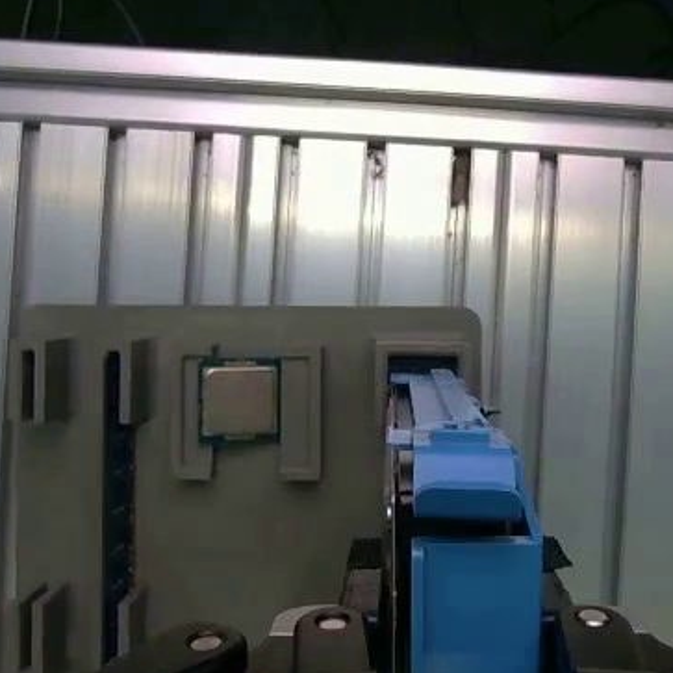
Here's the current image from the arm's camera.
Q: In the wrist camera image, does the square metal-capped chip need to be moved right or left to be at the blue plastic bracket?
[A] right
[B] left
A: [A]
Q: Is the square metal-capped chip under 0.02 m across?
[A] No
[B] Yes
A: [A]
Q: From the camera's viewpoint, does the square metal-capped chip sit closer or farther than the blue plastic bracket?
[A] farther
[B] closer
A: [A]
